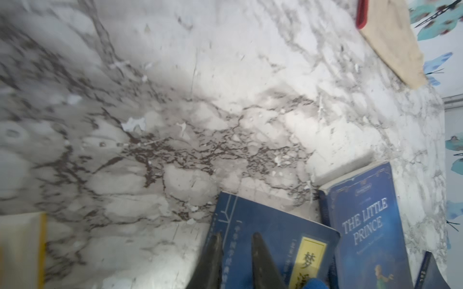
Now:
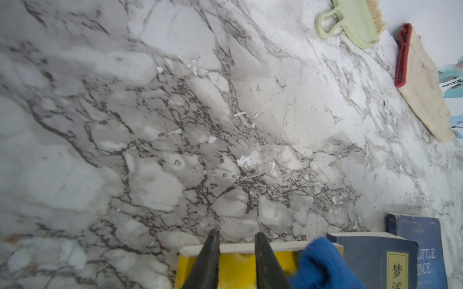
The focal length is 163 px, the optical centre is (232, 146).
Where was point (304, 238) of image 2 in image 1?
hidden
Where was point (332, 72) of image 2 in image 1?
[267, 10]
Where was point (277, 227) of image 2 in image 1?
[196, 199]
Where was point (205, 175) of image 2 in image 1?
[69, 146]
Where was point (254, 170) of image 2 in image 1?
[152, 135]
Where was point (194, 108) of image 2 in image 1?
[33, 58]
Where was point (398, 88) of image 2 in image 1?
[359, 30]
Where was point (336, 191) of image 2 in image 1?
[279, 151]
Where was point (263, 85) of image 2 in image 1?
[157, 25]
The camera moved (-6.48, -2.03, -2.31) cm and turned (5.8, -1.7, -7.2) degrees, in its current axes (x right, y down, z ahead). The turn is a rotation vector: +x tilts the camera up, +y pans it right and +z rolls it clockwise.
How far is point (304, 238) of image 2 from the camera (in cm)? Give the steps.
Match in image 1: hidden, so can't triangulate
Estimated depth ≈ 15.0 cm
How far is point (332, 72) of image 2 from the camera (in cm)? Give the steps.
Match in image 1: (267, 10)
Lens distortion: small, but non-square pixels can throw off triangulation
Estimated depth ≈ 19.2 cm
